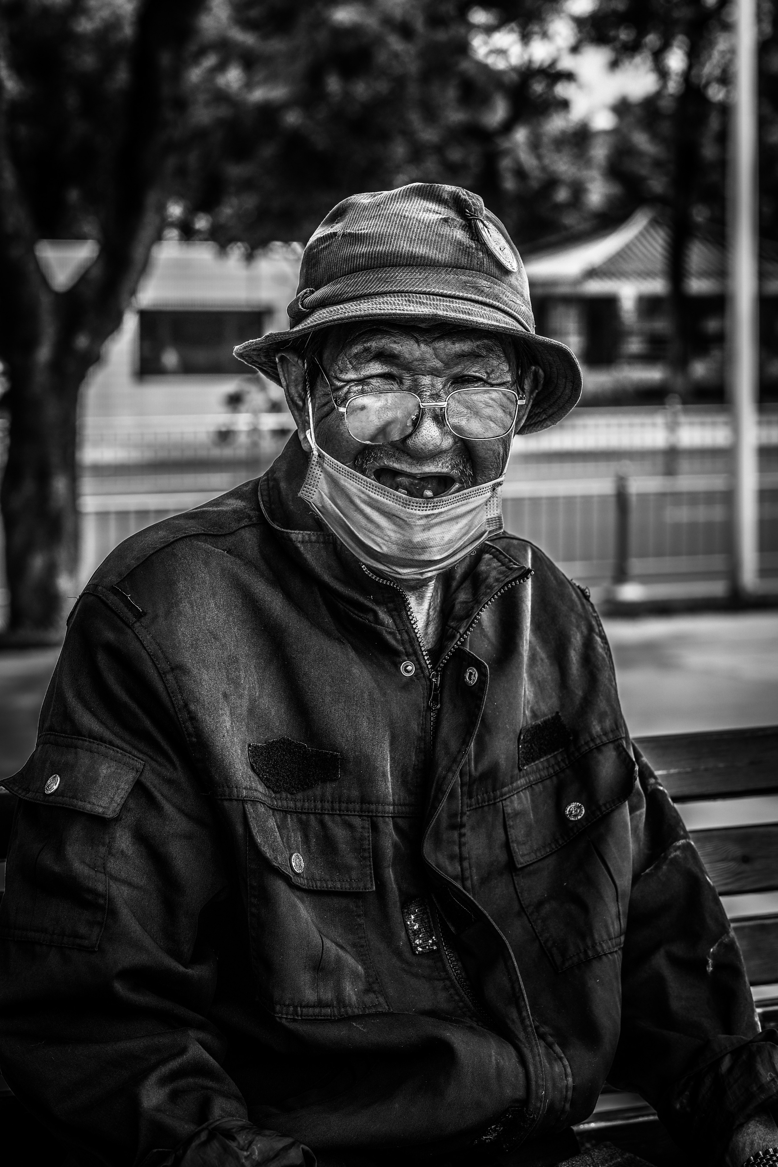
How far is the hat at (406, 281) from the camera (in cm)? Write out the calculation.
Opposite edges: (242, 343), (567, 413)
True size ≈ 25.5 cm
Apparent size = √((567 − 242)² + (413 − 343)²) = 332 px
Focal length ≈ 2720 px
Distance = focal length × true size / apparent size = 2720 × 25.5 / 332 = 208.9 cm
